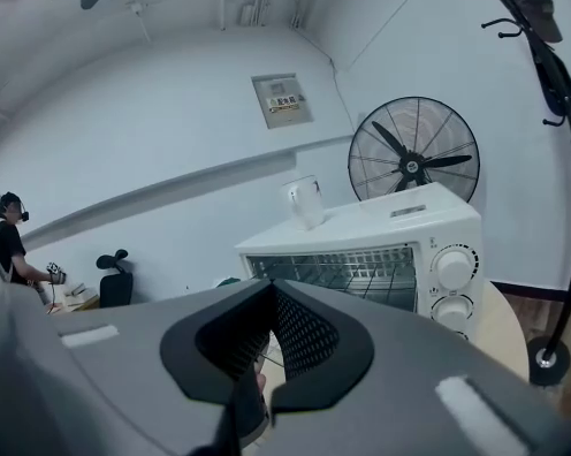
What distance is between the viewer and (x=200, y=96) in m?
1.049

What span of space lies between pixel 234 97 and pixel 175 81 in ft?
1.790

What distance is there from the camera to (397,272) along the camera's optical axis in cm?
42.6

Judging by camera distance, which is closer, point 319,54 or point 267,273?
point 267,273

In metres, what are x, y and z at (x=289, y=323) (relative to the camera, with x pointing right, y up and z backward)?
(0.003, -0.053, -0.095)

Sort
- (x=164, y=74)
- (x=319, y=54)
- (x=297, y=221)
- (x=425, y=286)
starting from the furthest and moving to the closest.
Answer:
(x=319, y=54)
(x=164, y=74)
(x=297, y=221)
(x=425, y=286)

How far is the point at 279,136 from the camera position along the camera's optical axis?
1.262 metres

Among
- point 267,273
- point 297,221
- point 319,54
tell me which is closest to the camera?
point 297,221

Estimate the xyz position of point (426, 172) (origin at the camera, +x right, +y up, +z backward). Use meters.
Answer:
(0.814, 0.285, -0.819)

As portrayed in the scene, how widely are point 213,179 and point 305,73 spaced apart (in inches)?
53.52

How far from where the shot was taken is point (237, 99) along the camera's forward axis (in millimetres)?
1140

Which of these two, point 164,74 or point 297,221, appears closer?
point 297,221

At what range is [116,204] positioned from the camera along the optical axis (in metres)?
1.055

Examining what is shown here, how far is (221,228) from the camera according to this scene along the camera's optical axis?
1.328 m

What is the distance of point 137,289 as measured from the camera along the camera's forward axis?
117.0 centimetres

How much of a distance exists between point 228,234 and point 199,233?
0.227 m

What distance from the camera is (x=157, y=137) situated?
993mm

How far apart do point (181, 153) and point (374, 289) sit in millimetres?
1363

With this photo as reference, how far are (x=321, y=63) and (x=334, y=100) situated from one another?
1.600 feet

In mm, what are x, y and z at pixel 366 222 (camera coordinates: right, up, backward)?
(119, 5, -246)

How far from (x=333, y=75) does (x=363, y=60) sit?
1.372ft

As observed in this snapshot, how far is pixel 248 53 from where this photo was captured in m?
1.110

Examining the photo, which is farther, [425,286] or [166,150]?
[166,150]
